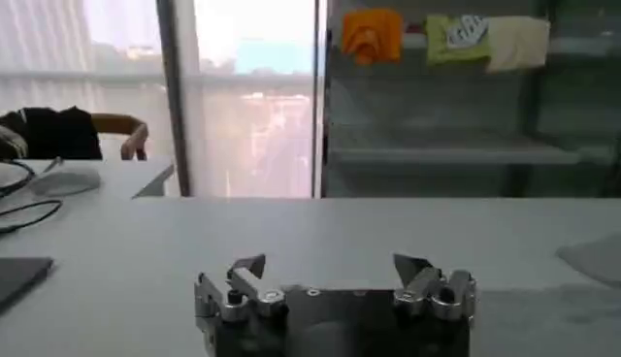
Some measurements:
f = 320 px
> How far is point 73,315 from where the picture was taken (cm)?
around 28.3 cm
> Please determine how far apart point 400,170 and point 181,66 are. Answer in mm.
around 1153 mm
